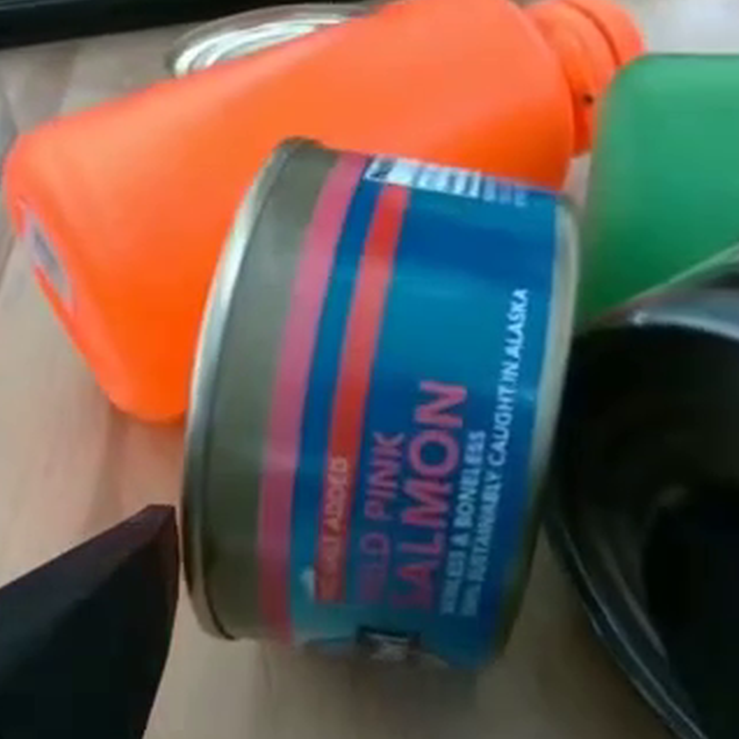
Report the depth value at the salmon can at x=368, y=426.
9.0 cm
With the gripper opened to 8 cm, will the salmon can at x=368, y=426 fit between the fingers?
yes
